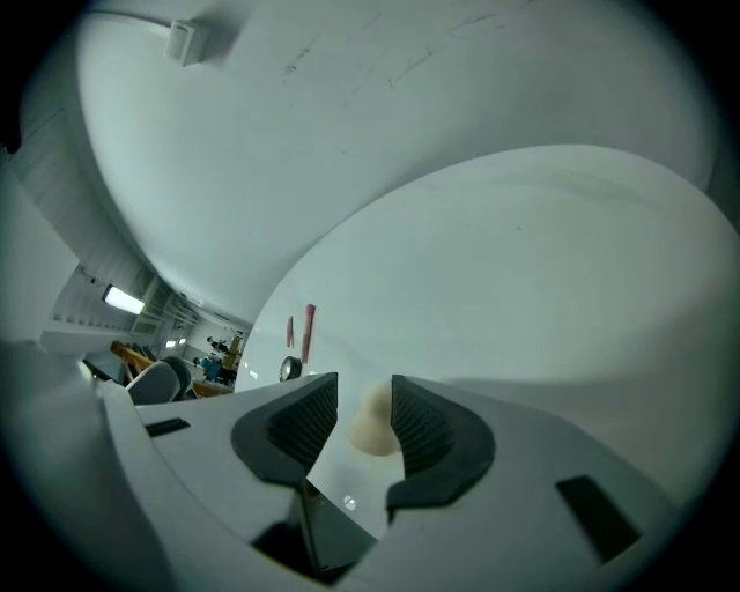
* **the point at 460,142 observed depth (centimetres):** 24.0
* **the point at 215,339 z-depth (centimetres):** 409.6
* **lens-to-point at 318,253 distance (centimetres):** 49.5
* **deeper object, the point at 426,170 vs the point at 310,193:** point at 310,193
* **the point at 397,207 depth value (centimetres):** 30.1
